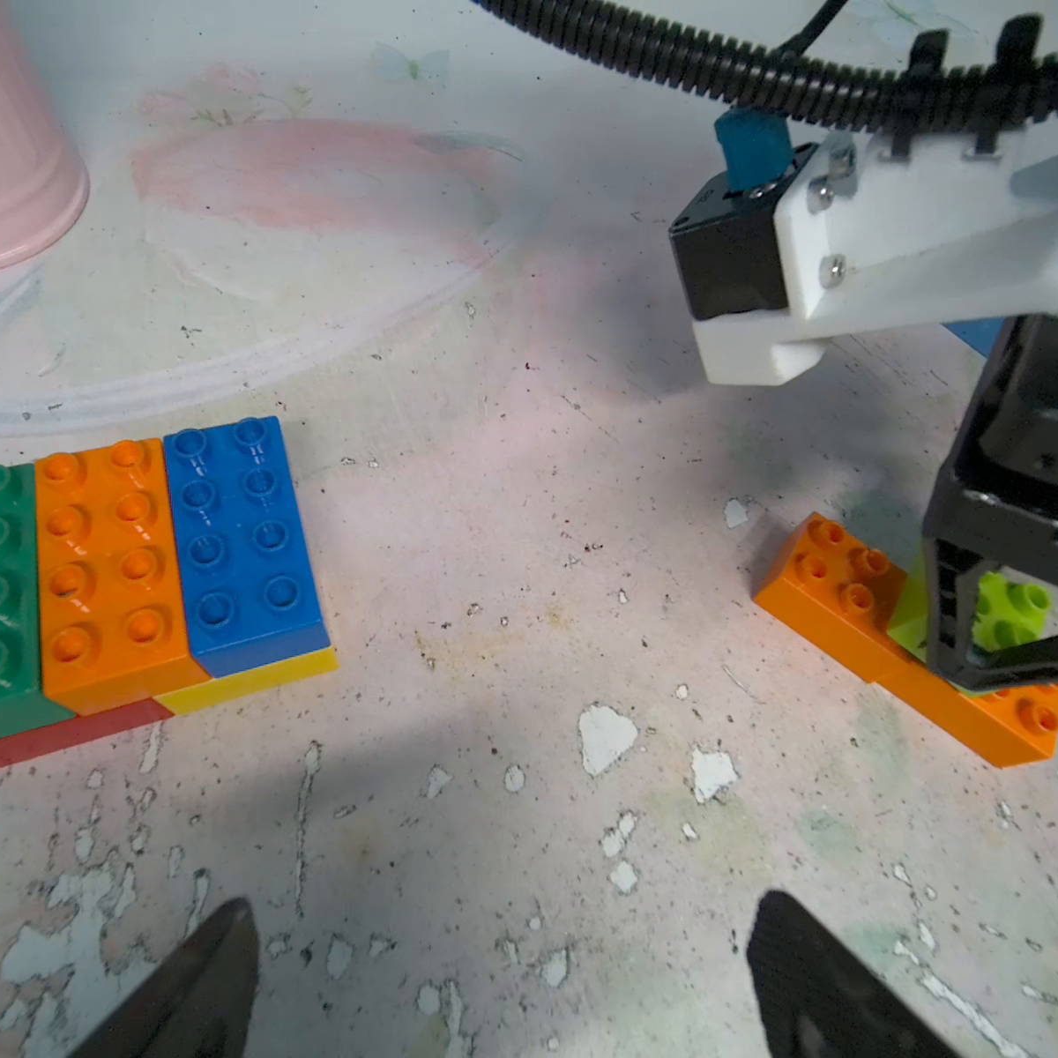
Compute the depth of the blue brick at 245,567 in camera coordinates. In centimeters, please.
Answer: 15.5 centimeters.
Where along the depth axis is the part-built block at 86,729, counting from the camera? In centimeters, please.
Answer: It's 16.0 centimeters away.
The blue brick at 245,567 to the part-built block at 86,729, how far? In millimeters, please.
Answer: They're about 61 millimeters apart.
